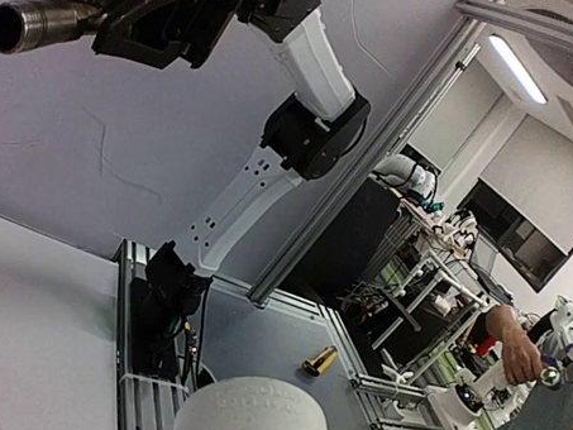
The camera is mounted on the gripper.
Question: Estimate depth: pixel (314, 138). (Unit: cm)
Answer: 51.6 cm

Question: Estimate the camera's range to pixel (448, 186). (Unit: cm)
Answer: 579.5 cm

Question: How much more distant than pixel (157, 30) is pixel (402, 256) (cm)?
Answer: 293.3 cm

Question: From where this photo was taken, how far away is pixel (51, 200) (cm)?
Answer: 66.9 cm

